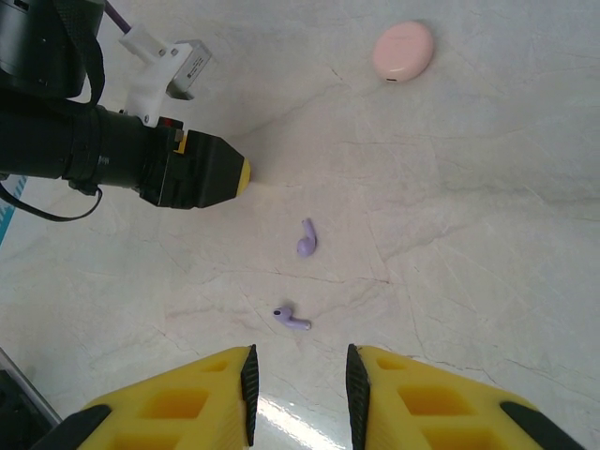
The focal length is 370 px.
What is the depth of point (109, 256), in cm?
44.9
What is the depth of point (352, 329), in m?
0.280
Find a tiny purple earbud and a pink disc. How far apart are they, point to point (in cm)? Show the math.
Tiny purple earbud: pixel (284, 314), depth: about 29.9 cm
Pink disc: pixel (403, 52), depth: about 29.1 cm
Gap in the image plane: about 23.1 cm
Depth gap = 29.9 - 29.1 = 0.8 cm
Distance = sqrt(gap in the image plane^2 + depth gap^2) = sqrt(23.1^2 + 0.8^2) = 23.1 cm
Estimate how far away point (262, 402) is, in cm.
30.3
